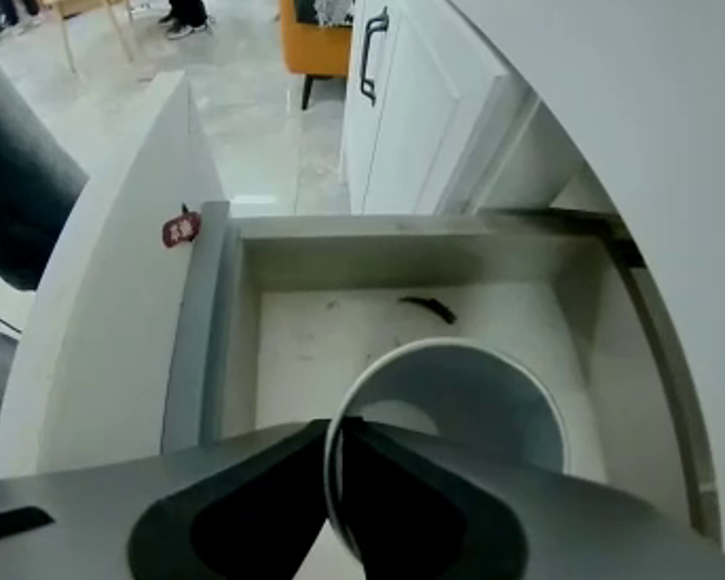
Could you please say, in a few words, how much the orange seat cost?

I can't tell from a photo.

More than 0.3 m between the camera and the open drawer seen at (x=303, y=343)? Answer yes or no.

No.

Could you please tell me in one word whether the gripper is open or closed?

Closed

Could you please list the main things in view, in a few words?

Drawer, cup, cabinet, orange seat, gripper, person's feet

